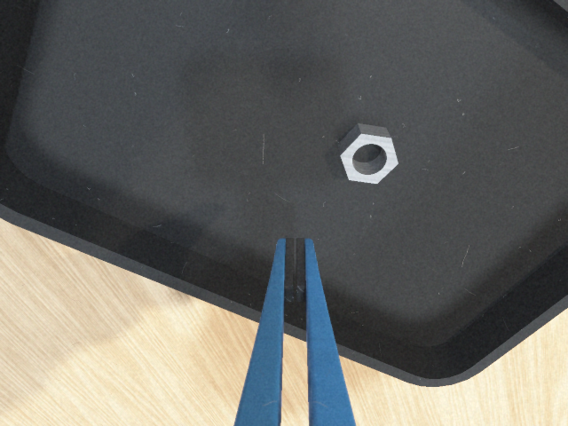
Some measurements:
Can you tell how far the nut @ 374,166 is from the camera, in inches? 6.6
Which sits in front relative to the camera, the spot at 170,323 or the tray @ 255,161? tray @ 255,161
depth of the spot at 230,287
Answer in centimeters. 19.2
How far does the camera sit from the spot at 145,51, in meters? 0.148
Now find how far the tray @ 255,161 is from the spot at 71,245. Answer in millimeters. 80
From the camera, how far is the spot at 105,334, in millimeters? 234
